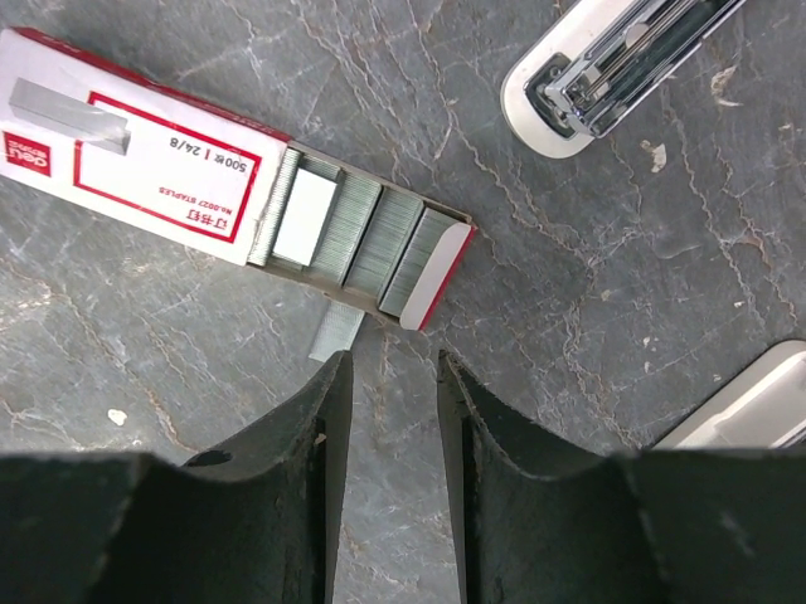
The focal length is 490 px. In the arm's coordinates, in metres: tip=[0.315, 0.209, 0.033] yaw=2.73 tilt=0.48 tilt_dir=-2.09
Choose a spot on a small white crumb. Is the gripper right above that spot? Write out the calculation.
Small white crumb: pixel (119, 418)
Where the gripper would land: (390, 331)
Offset right in the picture: about -0.101 m
Offset up in the picture: about -0.034 m
Picture right, in the arm's axes = (cos(yaw), sin(yaw)) = (cos(2.73), sin(2.73)) = (-0.916, 0.400)
Picture up, in the arm's axes = (-sin(yaw), cos(yaw)) = (-0.400, -0.916)
Move = offset right * picture right + offset up * picture up = -0.101 * (-0.916, 0.400) + (-0.034) * (-0.400, -0.916) = (0.106, -0.009) m
Goal = tip + move = (0.315, 0.209) + (0.106, -0.009) = (0.421, 0.200) m
Length of the move = sqrt(0.106^2 + (-0.009)^2) = 0.106 m
Lined up (within 0.02 m)? 0.106 >= 0.02, so no
